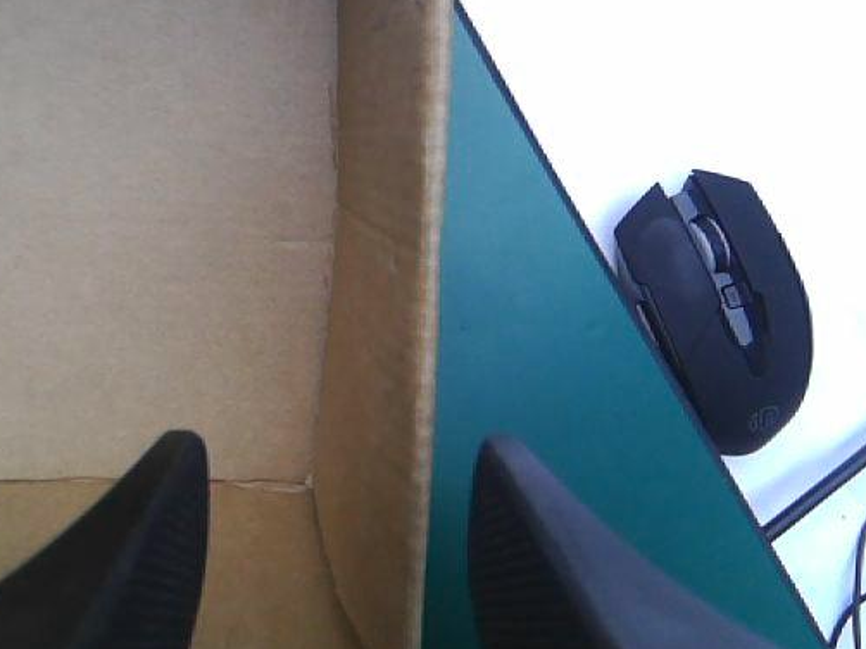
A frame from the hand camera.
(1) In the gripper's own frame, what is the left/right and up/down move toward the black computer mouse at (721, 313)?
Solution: Right by 12.9cm and down by 4.2cm.
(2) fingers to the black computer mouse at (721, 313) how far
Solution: 21.1cm.
